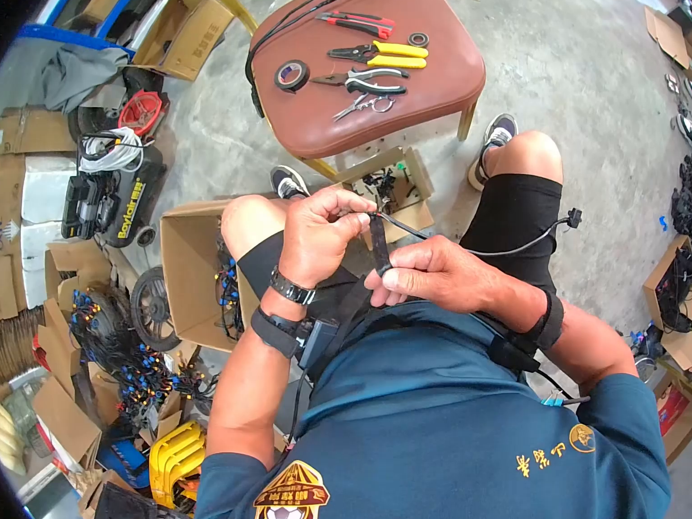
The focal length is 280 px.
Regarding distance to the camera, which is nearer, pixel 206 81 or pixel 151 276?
pixel 206 81

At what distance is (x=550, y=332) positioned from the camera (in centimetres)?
22.6

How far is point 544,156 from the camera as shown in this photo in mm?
293

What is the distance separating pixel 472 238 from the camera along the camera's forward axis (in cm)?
43.6

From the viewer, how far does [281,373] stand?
30.7 centimetres

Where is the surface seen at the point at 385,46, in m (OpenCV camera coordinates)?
(0.054, -0.344, 0.346)

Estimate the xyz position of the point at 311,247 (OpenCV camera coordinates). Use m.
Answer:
(-0.035, -0.013, 0.282)

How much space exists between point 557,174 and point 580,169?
64.2 cm

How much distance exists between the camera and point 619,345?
0.192 metres

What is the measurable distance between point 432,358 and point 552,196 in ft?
0.972

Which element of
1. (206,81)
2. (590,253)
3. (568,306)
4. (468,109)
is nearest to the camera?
(568,306)

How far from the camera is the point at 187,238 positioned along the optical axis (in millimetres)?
840

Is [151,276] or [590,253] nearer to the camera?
[590,253]

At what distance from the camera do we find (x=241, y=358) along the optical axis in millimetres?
288

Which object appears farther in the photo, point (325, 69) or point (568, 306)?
point (325, 69)

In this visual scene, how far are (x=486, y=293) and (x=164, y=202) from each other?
53.99 inches

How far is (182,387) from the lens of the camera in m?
1.053

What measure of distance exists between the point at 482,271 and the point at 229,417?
0.326m

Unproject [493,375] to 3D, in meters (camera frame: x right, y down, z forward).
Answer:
(0.158, 0.127, 0.251)

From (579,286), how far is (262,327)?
101.4 cm

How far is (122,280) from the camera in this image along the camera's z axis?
3.777ft

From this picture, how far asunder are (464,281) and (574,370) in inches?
7.55

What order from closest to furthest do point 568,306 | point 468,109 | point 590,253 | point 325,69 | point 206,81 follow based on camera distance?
point 568,306 < point 325,69 < point 468,109 < point 590,253 < point 206,81
